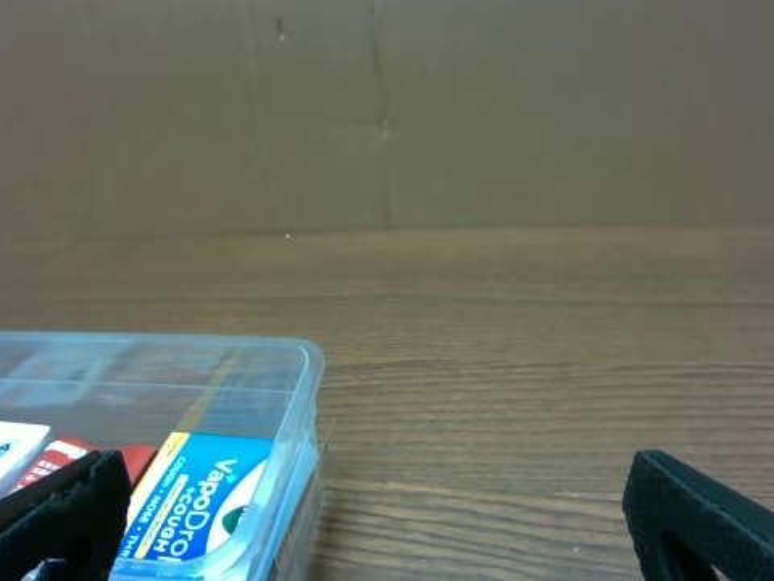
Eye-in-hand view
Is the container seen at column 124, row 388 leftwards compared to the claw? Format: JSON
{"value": true}
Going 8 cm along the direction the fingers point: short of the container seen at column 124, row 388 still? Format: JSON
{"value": true}
